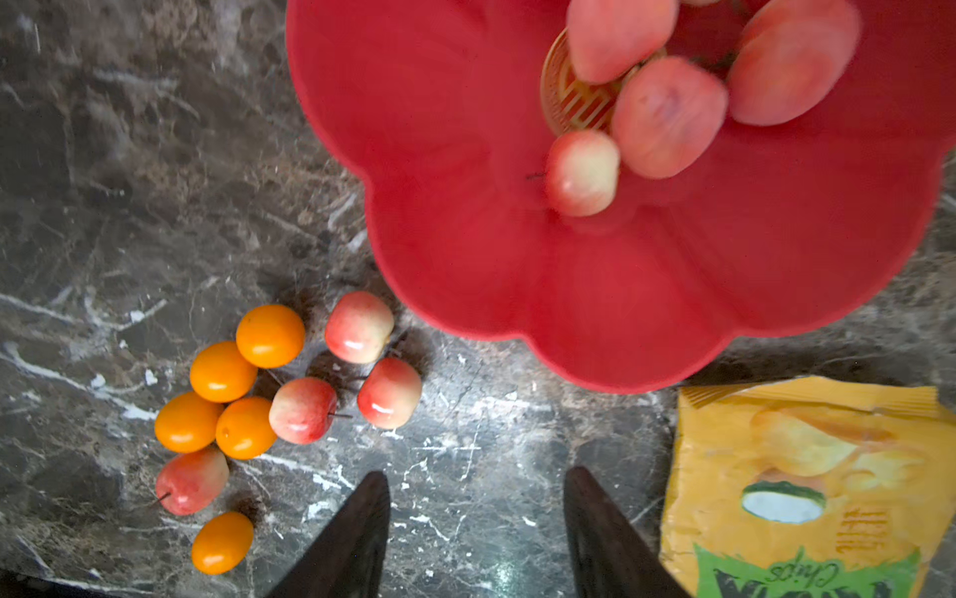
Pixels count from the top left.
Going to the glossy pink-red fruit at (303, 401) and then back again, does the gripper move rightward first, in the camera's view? no
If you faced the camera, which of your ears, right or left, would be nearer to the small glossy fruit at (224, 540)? right
